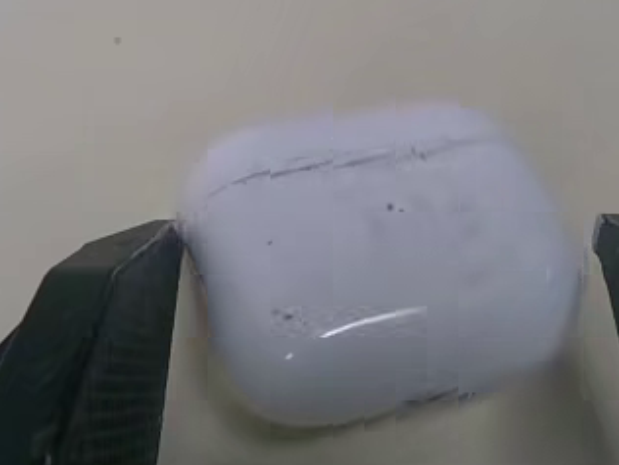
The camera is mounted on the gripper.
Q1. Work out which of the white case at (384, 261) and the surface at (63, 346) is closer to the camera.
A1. surface at (63, 346)

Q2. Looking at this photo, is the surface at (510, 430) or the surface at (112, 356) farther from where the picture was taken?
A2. surface at (510, 430)

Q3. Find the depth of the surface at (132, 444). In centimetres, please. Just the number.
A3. 7.7

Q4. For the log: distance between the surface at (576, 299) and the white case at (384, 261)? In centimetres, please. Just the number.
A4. 2.6

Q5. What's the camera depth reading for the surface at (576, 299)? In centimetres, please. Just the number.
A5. 9.8

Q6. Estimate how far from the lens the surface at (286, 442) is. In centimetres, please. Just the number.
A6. 9.8

